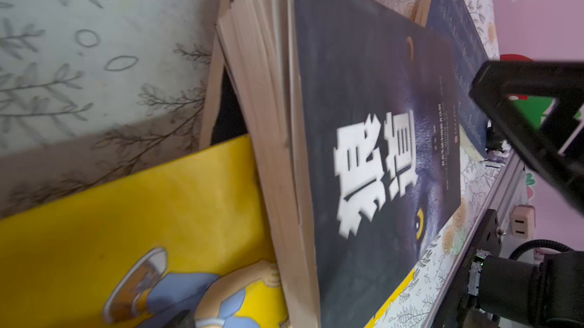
[request] Getting the dark wolf-eye book seen at x=344, y=75 to the yellow book seen at x=75, y=275 means moving it which way on screen, right or left?
[reply] left
[request] Which way in the image, up or down, should the robot move the dark wolf-eye book seen at x=344, y=75 to put it at the yellow book seen at x=75, y=275?
[reply] down
[request] Suppose the yellow book seen at x=75, y=275 doesn't move. Would the dark wolf-eye book seen at x=344, y=75 have to travel farther from the camera or closer to the camera to reach it?
[reply] closer
